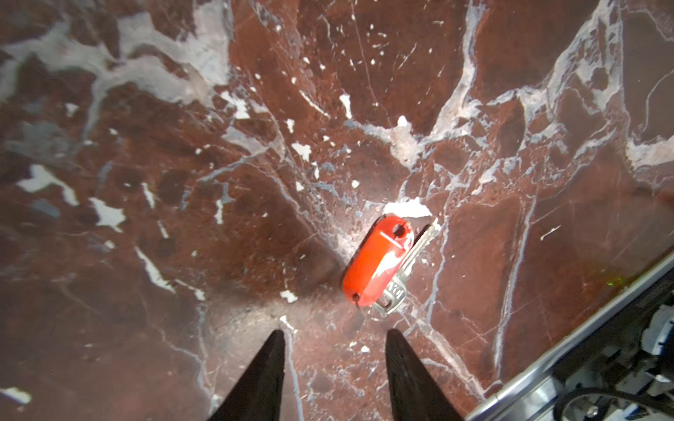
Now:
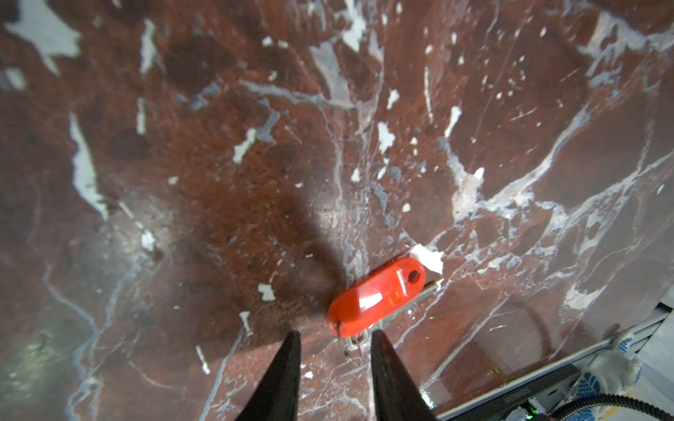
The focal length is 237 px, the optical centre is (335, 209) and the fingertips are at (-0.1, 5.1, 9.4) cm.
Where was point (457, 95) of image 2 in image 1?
[336, 88]
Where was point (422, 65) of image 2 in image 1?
[296, 91]
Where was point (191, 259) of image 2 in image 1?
[228, 294]
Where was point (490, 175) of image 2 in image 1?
[414, 116]
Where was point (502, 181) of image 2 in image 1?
[431, 112]
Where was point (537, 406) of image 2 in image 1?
out of view
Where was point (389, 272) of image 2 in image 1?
[374, 237]
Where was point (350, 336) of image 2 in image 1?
[375, 304]
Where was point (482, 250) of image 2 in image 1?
[460, 174]
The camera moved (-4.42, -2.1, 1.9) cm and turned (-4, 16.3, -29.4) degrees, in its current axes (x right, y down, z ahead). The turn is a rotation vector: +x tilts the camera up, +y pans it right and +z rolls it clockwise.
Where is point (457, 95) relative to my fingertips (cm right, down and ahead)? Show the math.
In image 1: (336, 88)
Lens distortion: small
Corrected for the turn = (336, 88) rotated by (4, -16.3, 29.4) degrees = (336, 66)
Parallax in x = 336 − 457 = -121 px
Pixels from centre = 336 − 335 = 1 px
Depth = (focal length × move right − pixels from centre × move ahead) ÷ parallax = (237 × (-4.42) − 1 × 1.9) ÷ (-121) = (-1047.54 − 1.9) ÷ (-121) = -1049.44 ÷ (-121) = 8.7 cm
Right of the camera ≈ 4.5 cm
Down from the camera ≈ -3.9 cm
Offset = (right, down, depth) − fingertips = (4.5, -3.9, 8.7) − (-0.1, 5.1, 9.4) = (4.6, -9.0, -0.7) cm
If I closed now, would that point be between the fingertips? no
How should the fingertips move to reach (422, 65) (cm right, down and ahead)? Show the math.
In image 1: (296, 91)
Lens distortion: small
Corrected for the turn = (296, 91) rotated by (4, -16.3, 29.4) degrees = (298, 41)
Parallax in x = 298 − 422 = -124 px
Pixels from centre = 298 − 335 = -37 px
Depth = (focal length × move right − pixels from centre × move ahead) ÷ parallax = (237 × (-4.42) − (-37) × 1.9) ÷ (-124) = (-1047.54 − (-70.3)) ÷ (-124) = -977.24 ÷ (-124) = 7.9 cm
Right of the camera ≈ 2.9 cm
Down from the camera ≈ -4.5 cm
Offset = (right, down, depth) − fingertips = (2.9, -4.5, 7.9) − (-0.1, 5.1, 9.4) = (3.0, -9.6, -1.5) cm
If I closed now, would that point be between the fingertips? no
